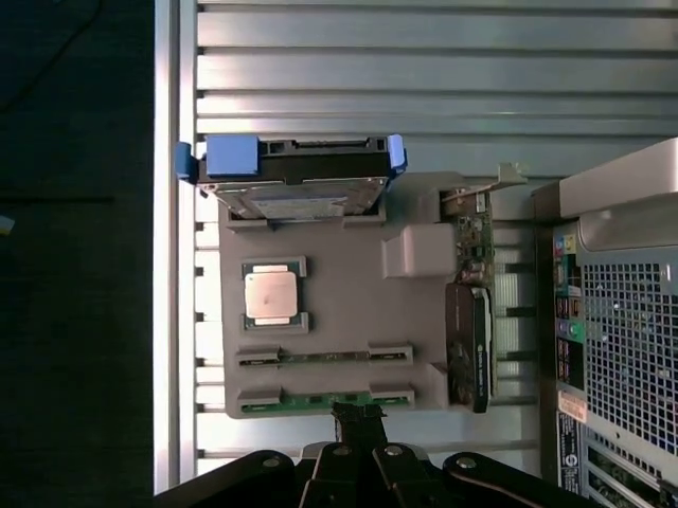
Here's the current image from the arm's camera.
Please tell me the depth of the surface at (520, 392) as seen from the camera. (in inches) Just the number.
Answer: 14.6
For this photo, is the surface at (75, 413) or the surface at (420, 170) closer to the camera?
Answer: surface at (420, 170)
What's the as-the-crow-flies distance from the surface at (520, 392) to the surface at (405, 206)? (in inches) Just the number.
Answer: 7.7
Could you estimate how far the surface at (177, 245) is from the camera? (in inches) Just the number.
Answer: 14.6
Not the pixel distance, the real one: how far is the surface at (75, 413) from the surface at (177, 245)? (in inches) Just the number.
Answer: 43.2
